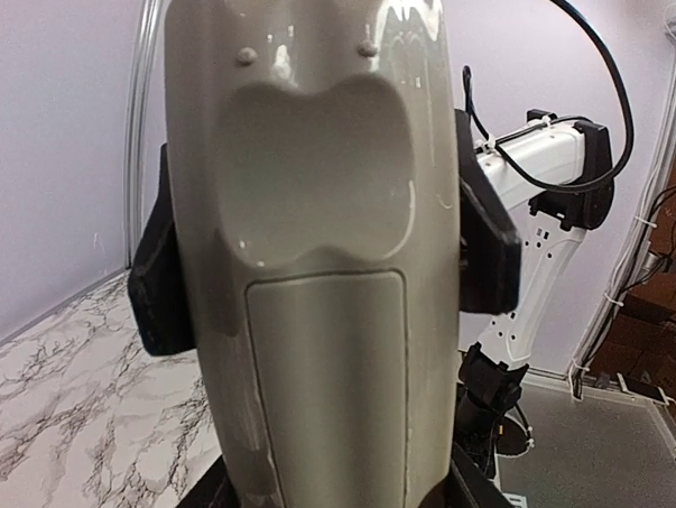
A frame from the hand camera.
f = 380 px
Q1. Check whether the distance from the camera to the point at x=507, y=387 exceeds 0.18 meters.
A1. yes

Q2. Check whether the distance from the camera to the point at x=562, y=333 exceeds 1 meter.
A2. no

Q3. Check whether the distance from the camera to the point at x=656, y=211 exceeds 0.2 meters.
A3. yes

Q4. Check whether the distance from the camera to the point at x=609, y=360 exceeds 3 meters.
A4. no

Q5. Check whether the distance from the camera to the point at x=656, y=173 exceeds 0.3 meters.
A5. yes

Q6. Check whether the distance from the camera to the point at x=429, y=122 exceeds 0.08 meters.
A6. no

